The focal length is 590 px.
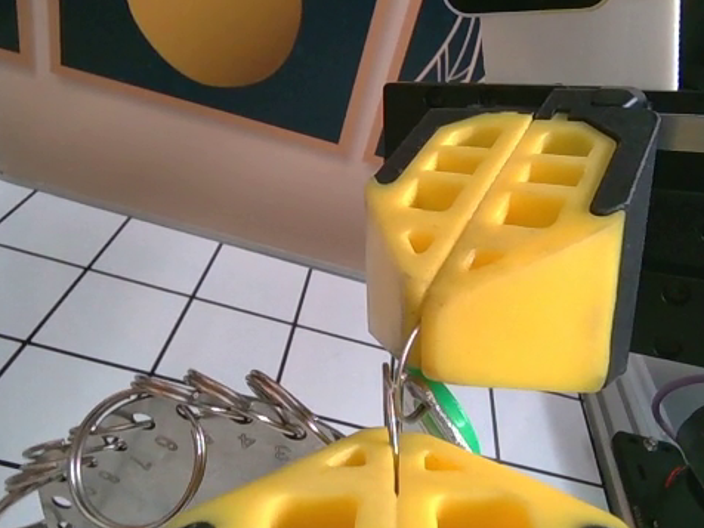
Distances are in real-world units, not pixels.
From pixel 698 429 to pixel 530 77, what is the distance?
0.377 meters

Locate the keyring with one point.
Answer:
(122, 460)

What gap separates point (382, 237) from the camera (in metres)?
0.107

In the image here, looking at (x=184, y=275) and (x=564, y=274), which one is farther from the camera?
(x=184, y=275)

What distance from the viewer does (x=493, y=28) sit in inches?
6.21

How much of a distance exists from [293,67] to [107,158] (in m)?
0.251

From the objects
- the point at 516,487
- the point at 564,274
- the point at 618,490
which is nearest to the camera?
the point at 516,487

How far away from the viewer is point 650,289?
14.6 cm

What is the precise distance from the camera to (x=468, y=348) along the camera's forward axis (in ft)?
0.307

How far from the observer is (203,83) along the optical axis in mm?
630

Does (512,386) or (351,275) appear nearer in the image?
(512,386)

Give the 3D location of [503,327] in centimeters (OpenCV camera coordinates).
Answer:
(2.5, 1.0, 9.4)

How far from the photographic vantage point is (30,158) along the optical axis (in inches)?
27.66

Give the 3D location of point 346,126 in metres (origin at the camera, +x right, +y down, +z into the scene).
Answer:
(-0.005, -0.151, 0.640)

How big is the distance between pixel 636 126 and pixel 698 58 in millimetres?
98

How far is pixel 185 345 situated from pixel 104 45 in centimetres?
33.6

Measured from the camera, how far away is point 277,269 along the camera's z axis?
63.0 cm

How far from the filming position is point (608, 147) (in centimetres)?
11.4
